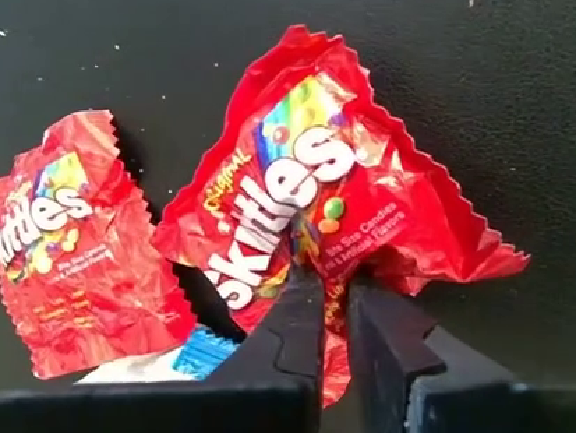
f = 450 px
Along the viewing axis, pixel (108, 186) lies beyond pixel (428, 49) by 0.037m.
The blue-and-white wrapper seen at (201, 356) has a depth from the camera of 0.135m.
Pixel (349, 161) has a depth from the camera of 0.095m.
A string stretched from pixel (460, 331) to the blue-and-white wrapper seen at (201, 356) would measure 0.074m.
